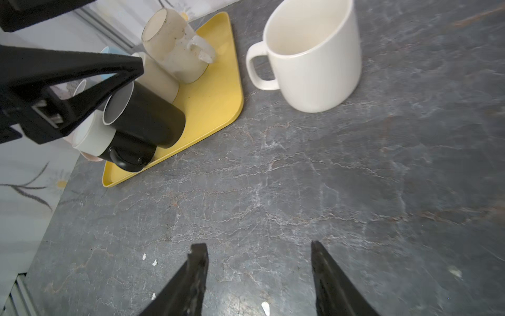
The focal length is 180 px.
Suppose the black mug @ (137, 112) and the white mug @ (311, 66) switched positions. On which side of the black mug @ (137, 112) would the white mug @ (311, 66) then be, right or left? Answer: Left
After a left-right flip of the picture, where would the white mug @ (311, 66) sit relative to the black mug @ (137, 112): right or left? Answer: Left
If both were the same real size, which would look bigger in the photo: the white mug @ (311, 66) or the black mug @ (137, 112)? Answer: The white mug
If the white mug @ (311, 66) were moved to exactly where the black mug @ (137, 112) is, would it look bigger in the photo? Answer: No
